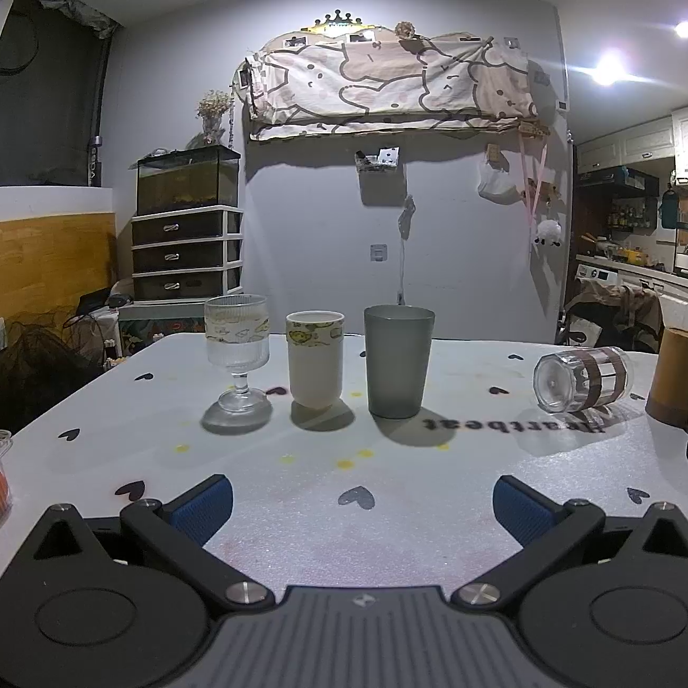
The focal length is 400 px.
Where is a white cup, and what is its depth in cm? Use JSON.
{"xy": [315, 333], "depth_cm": 39.5}
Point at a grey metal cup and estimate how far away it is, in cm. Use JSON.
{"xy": [397, 333], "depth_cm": 38.5}
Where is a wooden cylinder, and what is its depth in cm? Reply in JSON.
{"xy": [673, 383], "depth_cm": 38.6}
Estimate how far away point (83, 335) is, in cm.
97.9
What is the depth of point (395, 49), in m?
0.933
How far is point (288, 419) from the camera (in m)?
0.412
